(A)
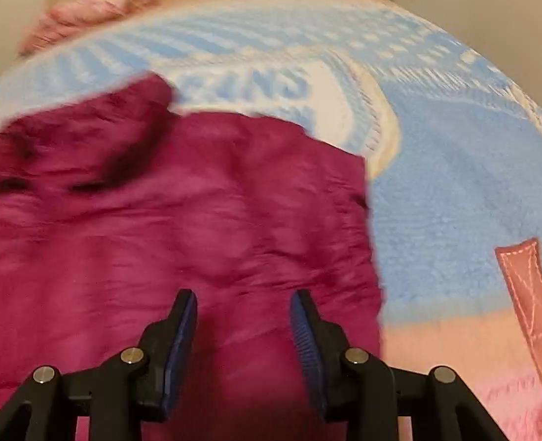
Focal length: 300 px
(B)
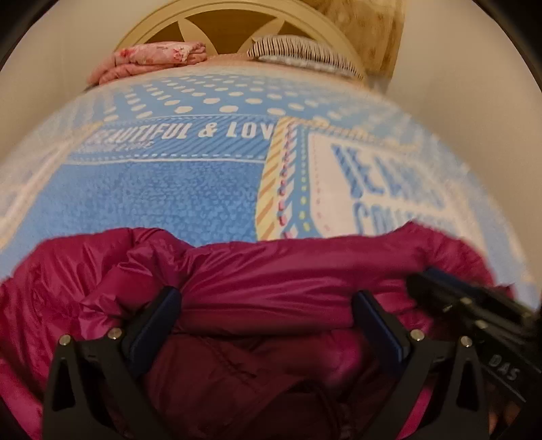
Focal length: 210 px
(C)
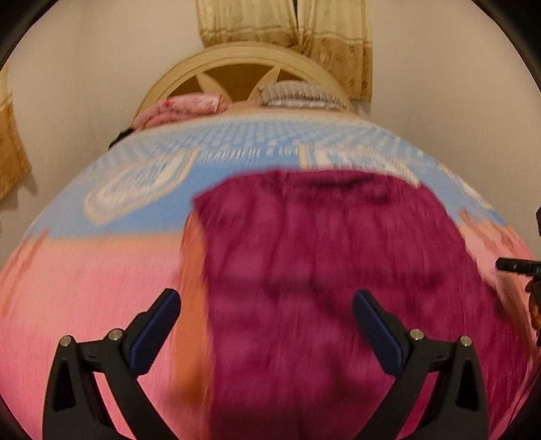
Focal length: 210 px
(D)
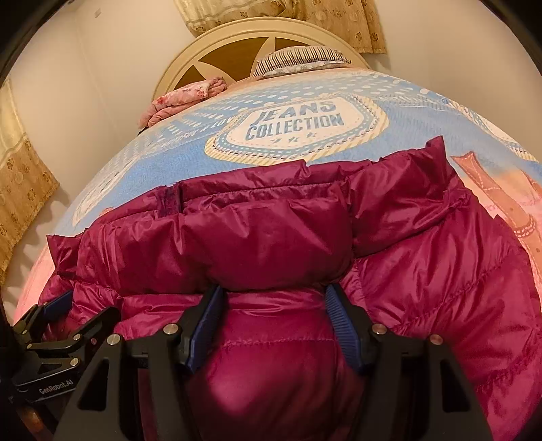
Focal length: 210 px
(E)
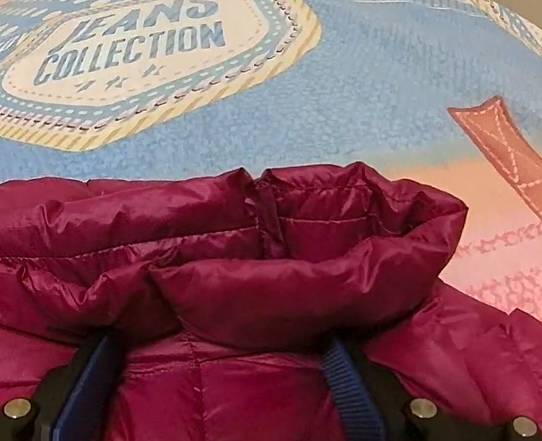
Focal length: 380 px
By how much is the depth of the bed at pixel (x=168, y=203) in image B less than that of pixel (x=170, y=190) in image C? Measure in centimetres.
25.3 cm
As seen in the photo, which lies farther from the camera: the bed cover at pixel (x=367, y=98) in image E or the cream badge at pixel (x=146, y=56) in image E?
the cream badge
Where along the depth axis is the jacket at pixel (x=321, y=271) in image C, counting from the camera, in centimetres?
21.5 cm
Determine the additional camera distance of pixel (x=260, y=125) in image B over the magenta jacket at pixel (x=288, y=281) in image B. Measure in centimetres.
14.4 cm
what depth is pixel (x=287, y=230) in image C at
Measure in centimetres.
25.4 cm
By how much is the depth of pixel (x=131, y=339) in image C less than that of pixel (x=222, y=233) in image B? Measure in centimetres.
7.2 cm
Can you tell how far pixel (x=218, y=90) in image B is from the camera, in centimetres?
34.6 cm
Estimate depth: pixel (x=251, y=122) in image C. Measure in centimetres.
85.7 cm
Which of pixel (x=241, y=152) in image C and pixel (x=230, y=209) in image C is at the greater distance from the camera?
pixel (x=241, y=152) in image C
